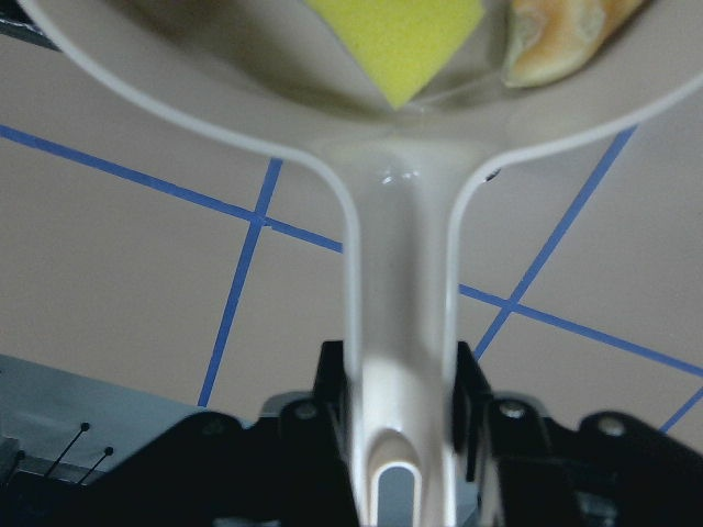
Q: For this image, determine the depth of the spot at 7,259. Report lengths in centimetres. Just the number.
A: 43.7
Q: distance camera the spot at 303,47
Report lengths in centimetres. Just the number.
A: 17.2
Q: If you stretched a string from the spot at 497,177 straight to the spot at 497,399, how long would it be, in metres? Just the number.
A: 0.311
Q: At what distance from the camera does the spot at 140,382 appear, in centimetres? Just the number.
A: 49.7
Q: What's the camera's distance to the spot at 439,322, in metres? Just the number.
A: 0.143
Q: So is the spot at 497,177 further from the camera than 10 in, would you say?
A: Yes
